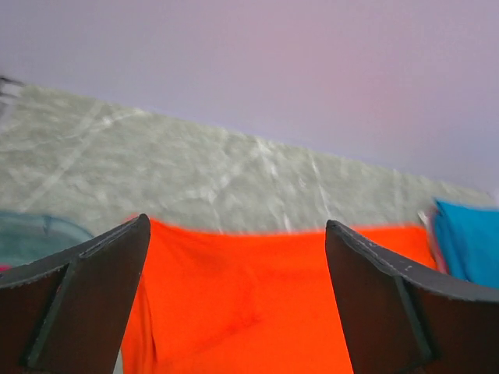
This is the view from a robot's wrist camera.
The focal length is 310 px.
Q: lateral offset of the orange cloth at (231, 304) from the end effector's fingertips. (Unit: cm) A rough figure will do. Answer in JSON. Use signs: + is right. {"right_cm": -2}
How far forward must the end effector still travel before its fingertips draw level with the orange cloth? (Unit: cm) A rough figure will do. Answer in JSON. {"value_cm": 7}
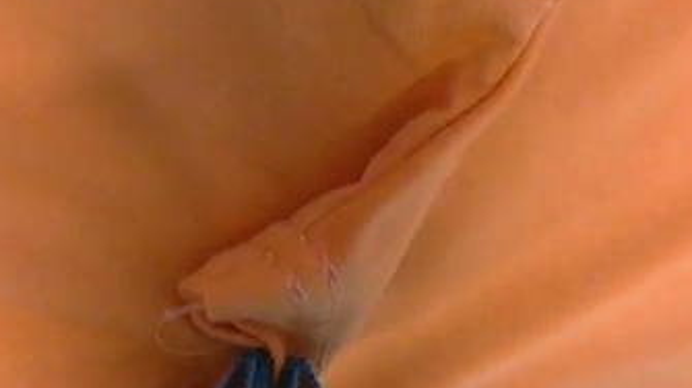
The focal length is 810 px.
Q: lateral offset of the orange cloth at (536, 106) from the end effector's fingertips. (Unit: cm) A rough figure will do. Answer in JSON. Use signs: + is right. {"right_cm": 4}
How far forward must the end effector still travel before its fingertips draw level with the orange cloth? (Unit: cm) A rough figure will do. Answer in JSON. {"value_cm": 3}
